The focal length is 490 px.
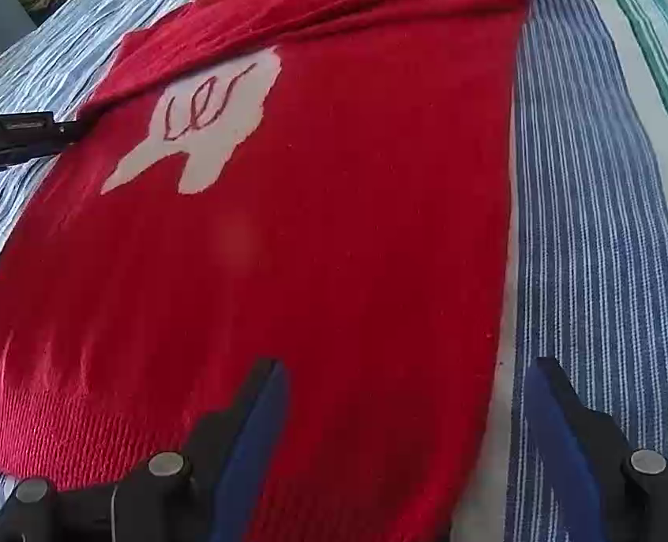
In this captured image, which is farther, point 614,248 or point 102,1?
point 102,1

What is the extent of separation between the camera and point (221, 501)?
0.247 feet

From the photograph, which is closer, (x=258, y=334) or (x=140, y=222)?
(x=258, y=334)

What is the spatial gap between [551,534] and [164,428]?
12.4 centimetres

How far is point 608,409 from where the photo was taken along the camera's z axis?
10.6 centimetres

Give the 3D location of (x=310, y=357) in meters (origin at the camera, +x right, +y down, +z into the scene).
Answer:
(-0.007, 0.026, 0.144)

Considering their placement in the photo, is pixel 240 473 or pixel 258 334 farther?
pixel 258 334

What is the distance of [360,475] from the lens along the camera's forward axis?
0.121 metres

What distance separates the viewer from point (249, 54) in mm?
287

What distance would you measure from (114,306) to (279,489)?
0.376 ft

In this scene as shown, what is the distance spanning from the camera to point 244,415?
0.313 feet

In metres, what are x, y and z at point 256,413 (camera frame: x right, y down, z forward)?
(-0.017, 0.030, 0.099)

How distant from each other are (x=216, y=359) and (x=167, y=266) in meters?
0.055

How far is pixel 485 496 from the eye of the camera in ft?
0.362

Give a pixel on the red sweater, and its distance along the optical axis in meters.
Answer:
[269,254], 0.173 meters

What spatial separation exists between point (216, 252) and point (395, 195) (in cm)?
7.2

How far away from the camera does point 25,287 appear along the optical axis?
0.819 ft

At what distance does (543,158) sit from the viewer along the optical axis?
0.157 metres
